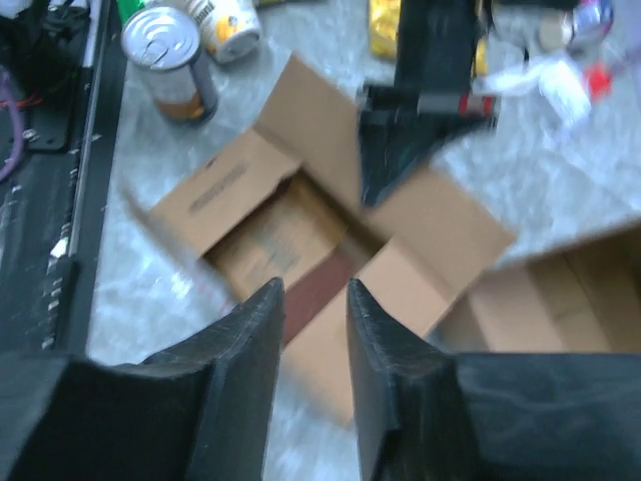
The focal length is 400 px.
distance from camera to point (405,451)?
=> Approximately 55 millimetres
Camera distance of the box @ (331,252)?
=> Approximately 387 millimetres
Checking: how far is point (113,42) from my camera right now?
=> Approximately 500 millimetres
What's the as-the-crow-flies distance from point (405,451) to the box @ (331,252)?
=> Approximately 332 millimetres
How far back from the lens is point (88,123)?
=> Approximately 467 millimetres
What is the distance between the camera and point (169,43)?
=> Approximately 381 millimetres
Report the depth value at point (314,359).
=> Approximately 305 millimetres
